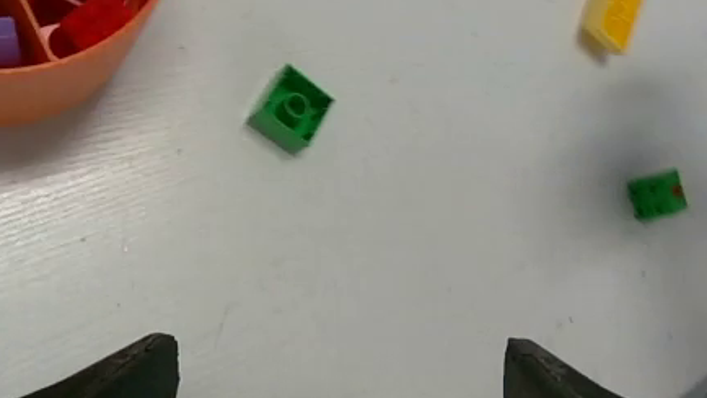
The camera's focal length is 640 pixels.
Should I tell a person facing the camera to turn to their right from the green lego located at [287, 116] to find the yellow brick located at [610, 17]? -> no
If the image were spun a whole turn in its own plane, would the small red lego located at [103, 13] lie to the left or right of the yellow brick located at [610, 17]? -> left
To drag a cursor across this photo from the green lego located at [287, 116] to the small red lego located at [103, 13], which way would you move the mouse, left or right? -> left
